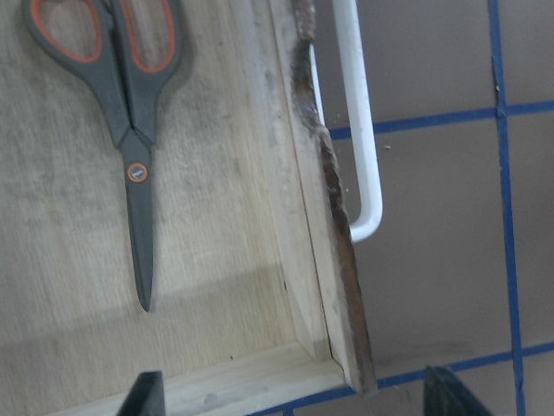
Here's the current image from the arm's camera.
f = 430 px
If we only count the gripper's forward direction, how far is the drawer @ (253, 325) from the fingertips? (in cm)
10.6 cm in the pointing direction.

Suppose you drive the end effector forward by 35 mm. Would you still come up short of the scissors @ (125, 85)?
Yes

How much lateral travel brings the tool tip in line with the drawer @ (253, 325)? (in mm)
About 16 mm to the left.

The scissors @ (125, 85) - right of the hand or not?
No

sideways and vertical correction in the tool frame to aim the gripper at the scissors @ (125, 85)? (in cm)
Move 8.4 cm to the left and 12.4 cm up.

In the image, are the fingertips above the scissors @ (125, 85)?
No.

